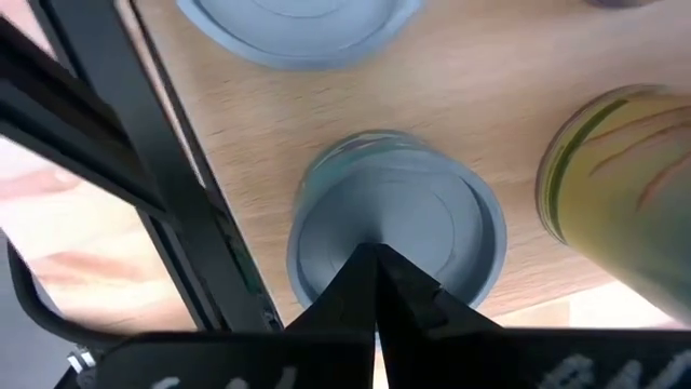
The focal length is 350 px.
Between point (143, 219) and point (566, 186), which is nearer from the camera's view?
point (566, 186)

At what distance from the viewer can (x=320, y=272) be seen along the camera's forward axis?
0.12 metres

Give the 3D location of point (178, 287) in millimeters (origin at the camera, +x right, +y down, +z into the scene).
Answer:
(-144, 79, 303)

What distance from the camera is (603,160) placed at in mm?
115

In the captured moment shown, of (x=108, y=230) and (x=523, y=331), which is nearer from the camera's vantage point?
(x=523, y=331)

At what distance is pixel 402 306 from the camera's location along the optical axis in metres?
0.07

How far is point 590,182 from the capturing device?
117 mm

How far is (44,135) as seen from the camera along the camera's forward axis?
0.367ft

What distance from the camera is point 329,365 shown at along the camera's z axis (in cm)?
3.5

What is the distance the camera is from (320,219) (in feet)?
0.37

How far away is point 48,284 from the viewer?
30.3 centimetres

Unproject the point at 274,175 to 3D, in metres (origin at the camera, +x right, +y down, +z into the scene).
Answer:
(-0.026, -0.008, 0.132)

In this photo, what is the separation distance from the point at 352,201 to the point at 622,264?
87 mm

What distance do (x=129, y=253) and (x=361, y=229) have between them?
0.26 meters

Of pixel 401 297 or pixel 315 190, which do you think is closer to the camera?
pixel 401 297

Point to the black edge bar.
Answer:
[162,141]

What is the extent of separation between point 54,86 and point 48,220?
0.23 m

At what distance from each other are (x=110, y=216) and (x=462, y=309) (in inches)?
11.85
